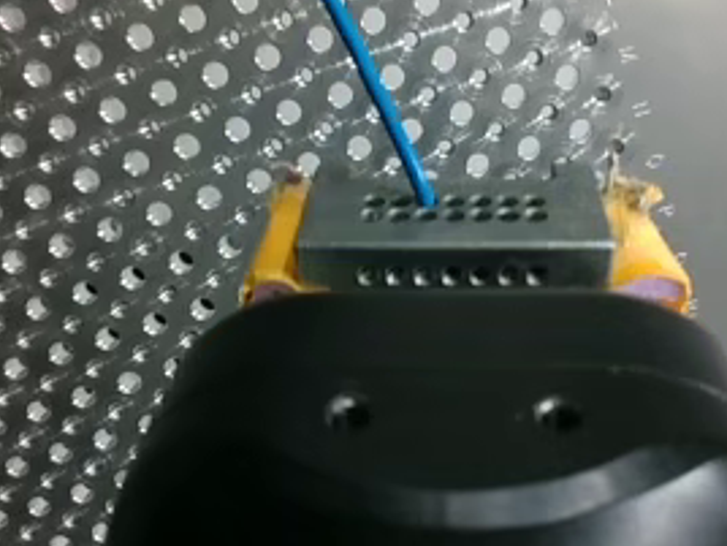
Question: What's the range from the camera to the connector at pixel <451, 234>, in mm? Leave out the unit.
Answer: 116

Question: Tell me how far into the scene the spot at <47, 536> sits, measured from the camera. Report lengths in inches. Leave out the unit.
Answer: 14.2

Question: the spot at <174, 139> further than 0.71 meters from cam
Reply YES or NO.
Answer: NO

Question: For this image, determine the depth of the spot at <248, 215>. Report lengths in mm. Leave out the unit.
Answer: 315

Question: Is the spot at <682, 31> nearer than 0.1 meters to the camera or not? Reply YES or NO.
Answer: NO

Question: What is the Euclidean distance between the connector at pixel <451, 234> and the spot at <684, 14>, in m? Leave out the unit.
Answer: 0.211

